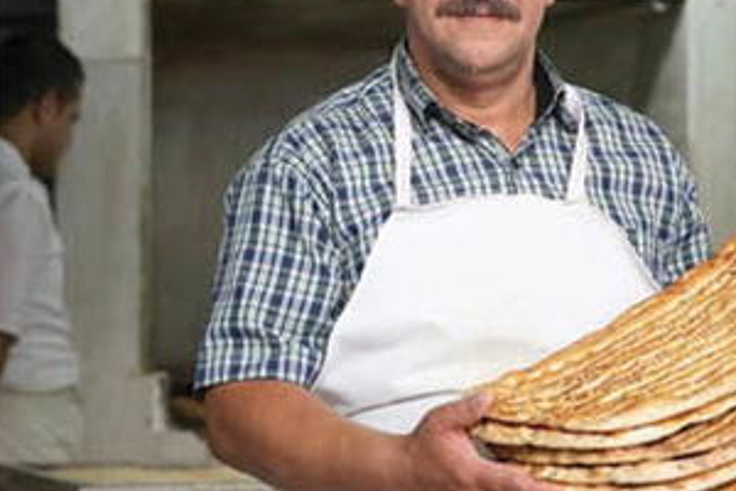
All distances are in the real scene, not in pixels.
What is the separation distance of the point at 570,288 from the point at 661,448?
0.51 metres

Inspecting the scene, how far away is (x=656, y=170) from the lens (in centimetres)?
247

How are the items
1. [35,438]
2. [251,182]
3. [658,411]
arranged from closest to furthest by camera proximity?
[658,411] < [251,182] < [35,438]

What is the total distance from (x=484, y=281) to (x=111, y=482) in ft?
6.46

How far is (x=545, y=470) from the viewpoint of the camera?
1858 mm

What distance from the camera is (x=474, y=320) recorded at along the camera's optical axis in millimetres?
2375

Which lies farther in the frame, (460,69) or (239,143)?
(239,143)

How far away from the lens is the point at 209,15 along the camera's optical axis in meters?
6.00

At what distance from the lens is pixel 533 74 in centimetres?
245

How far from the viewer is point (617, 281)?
2.38 meters

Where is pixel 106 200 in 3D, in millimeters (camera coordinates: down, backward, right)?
(-107, -5276, -614)

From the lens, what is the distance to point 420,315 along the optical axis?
2.33 m

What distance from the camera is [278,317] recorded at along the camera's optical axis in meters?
2.23

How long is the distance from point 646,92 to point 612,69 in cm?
19

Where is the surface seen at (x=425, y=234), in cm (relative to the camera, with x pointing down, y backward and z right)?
(-1, -231, 6)

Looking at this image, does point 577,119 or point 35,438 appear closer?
point 577,119

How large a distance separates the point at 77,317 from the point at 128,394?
0.22 meters

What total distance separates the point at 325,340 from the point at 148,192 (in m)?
3.06

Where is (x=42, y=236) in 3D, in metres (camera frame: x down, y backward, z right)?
(-0.02, -4.64, -0.67)

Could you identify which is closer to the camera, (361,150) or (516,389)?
(516,389)

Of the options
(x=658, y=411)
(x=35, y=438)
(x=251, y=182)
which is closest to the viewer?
(x=658, y=411)

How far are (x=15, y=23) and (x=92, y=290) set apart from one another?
176 centimetres

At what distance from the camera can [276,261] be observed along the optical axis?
2.25 m
